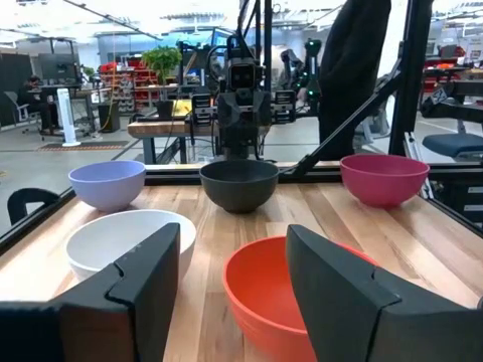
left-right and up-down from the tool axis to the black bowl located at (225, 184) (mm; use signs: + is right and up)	+16, -136
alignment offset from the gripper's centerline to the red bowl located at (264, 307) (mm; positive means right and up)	+48, -189
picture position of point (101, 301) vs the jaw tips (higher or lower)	lower
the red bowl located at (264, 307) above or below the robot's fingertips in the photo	below
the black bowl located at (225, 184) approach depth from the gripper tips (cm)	42.6
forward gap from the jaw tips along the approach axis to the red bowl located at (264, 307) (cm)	18.7
